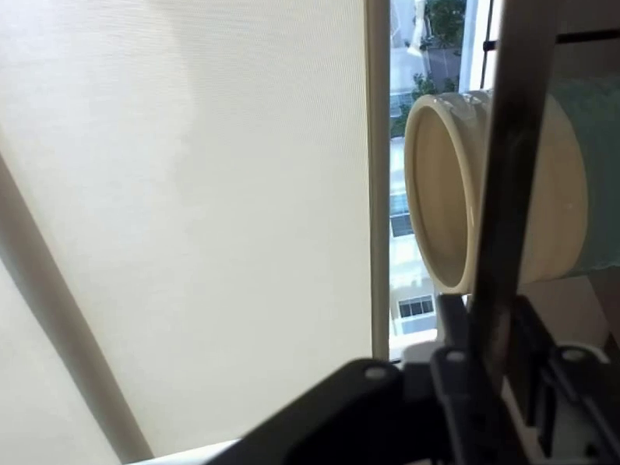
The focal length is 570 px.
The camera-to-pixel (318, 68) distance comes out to 0.956 m.
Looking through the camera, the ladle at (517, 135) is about 0.117 m away.
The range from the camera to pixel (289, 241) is 1.165 m.
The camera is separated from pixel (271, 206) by 1.104 m.
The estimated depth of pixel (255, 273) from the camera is 1.190 m.
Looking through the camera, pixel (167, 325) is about 1.214 m away.
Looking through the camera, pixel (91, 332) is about 1.180 m away.
